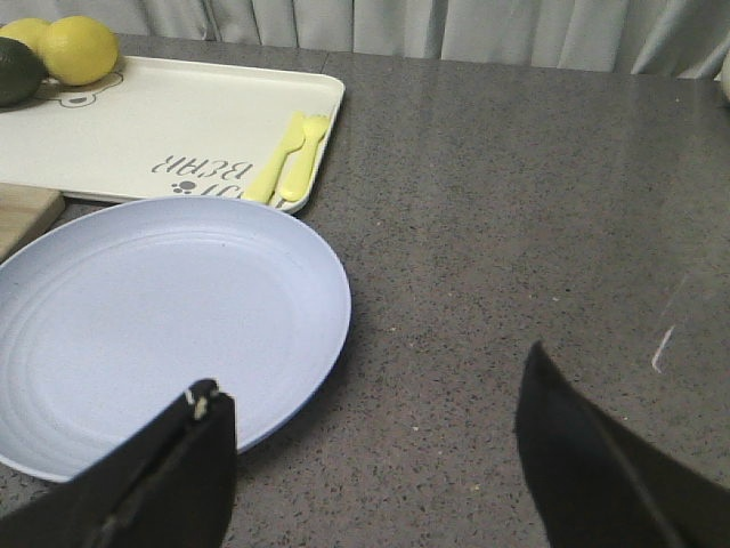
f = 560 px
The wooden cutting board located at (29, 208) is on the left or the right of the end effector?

Left.

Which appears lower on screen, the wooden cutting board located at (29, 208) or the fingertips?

In the picture, the fingertips appear lower than the wooden cutting board located at (29, 208).

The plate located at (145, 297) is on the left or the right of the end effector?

Left.

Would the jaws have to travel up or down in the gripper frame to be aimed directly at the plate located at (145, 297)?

It's down.

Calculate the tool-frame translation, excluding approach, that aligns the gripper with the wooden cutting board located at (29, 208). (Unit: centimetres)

You'd move 25.7 centimetres left and 4.3 centimetres down.

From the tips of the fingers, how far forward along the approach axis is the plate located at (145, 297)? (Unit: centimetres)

I'd say 25.1 centimetres.

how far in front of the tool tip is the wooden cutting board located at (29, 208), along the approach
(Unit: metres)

Around 0.316 metres forward.

